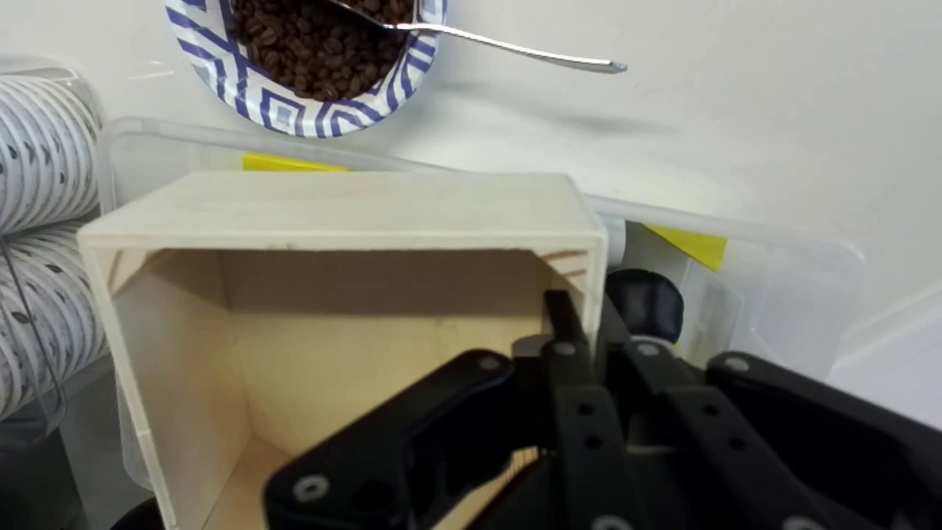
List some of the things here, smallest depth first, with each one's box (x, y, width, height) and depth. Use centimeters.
metal spoon: [327, 0, 300, 74], 26.1 cm
blue patterned paper bowl: [166, 0, 281, 138], 29.0 cm
clear plastic bin: [0, 54, 102, 399], 29.4 cm
black plastic object: [605, 269, 79, 74], 29.5 cm
white paper cup stack: [0, 76, 98, 159], 30.4 cm
yellow object: [645, 225, 82, 47], 30.4 cm
white paper cup stack: [0, 222, 106, 198], 30.5 cm
coffee beans: [227, 0, 187, 102], 30.7 cm
clear plastic bin: [96, 119, 769, 261], 34.1 cm

